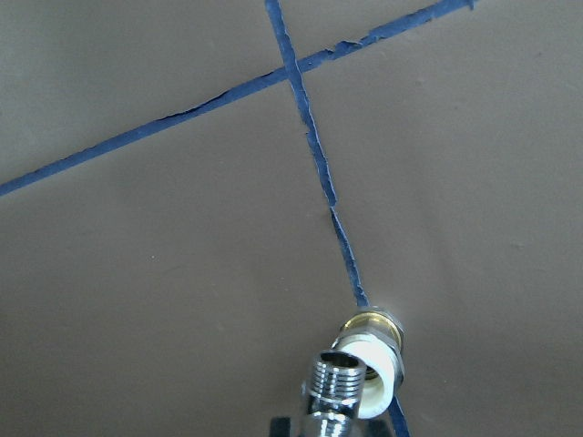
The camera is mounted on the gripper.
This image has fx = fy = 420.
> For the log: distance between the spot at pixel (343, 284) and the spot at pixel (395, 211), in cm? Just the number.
6.4
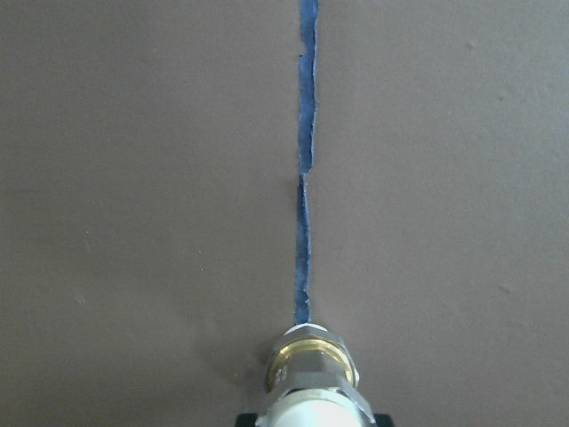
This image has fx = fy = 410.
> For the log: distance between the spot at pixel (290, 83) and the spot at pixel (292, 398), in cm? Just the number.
14.1
